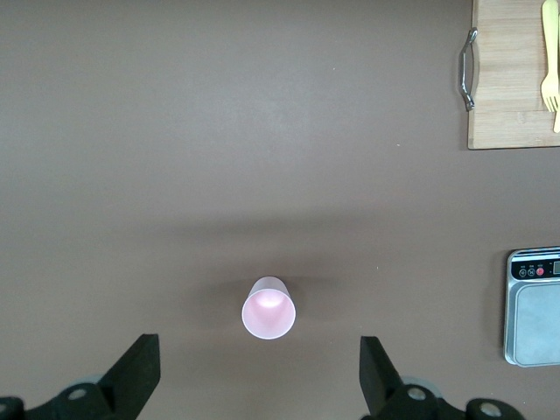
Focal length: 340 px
The point at [479, 151] is how far from the camera? Use cm. Tell me briefly.
Looks like 53.6 cm.

What is the depth value of the point at [181, 327]? Use cm. Answer in a sentence.
The depth is 56.3 cm.

Compute the depth of the point at [507, 258] in camera coordinates. Use cm. Tell me briefly.
About 56.6 cm.

